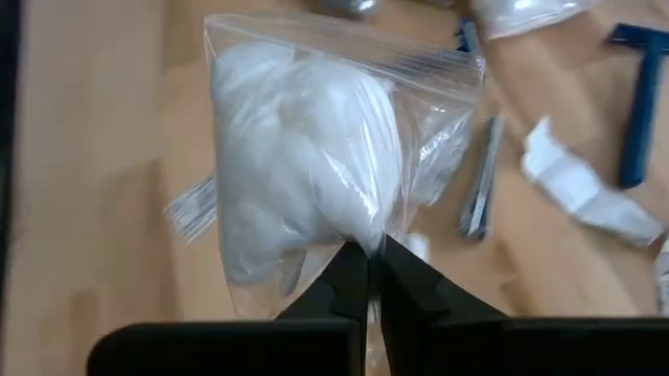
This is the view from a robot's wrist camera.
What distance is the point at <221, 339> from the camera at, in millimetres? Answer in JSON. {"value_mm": 34}
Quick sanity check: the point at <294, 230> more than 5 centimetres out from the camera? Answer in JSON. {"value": true}
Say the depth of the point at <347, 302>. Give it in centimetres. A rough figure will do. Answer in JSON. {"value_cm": 6}
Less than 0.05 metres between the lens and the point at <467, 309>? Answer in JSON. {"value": false}
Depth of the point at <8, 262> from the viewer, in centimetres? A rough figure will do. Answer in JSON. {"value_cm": 19}
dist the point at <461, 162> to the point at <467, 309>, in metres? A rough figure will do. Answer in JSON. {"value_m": 0.15}
